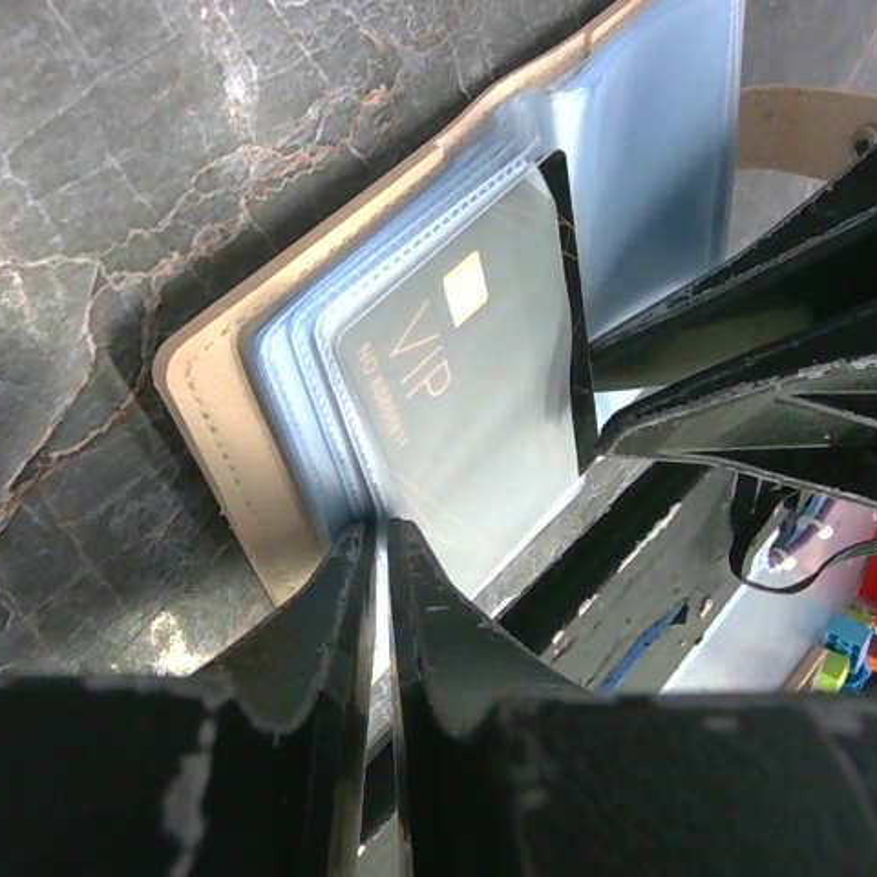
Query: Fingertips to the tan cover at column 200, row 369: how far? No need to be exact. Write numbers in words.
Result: six centimetres
